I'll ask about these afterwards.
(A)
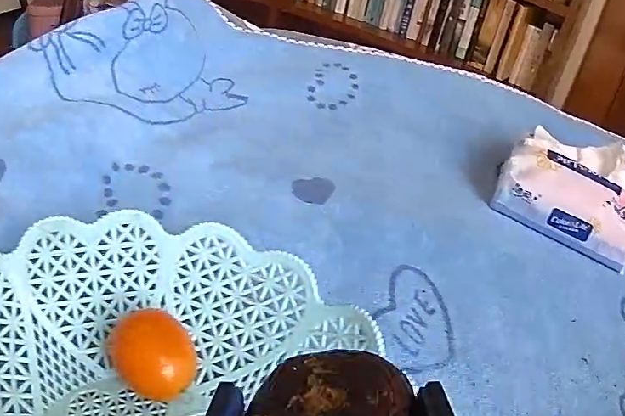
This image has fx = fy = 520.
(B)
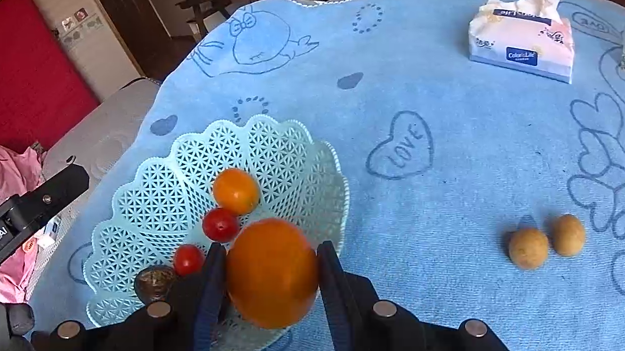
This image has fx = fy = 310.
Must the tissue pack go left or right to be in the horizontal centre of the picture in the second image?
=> left
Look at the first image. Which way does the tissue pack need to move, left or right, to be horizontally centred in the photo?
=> left
